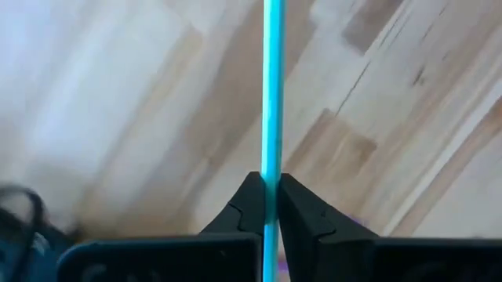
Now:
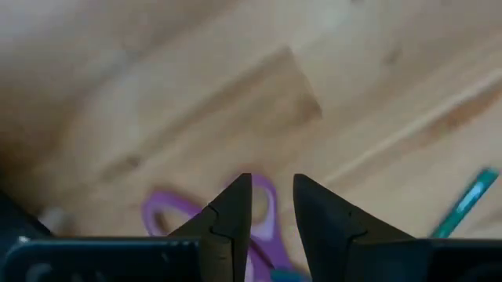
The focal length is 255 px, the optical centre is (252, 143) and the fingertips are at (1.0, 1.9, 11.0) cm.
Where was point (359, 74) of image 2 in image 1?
[395, 104]
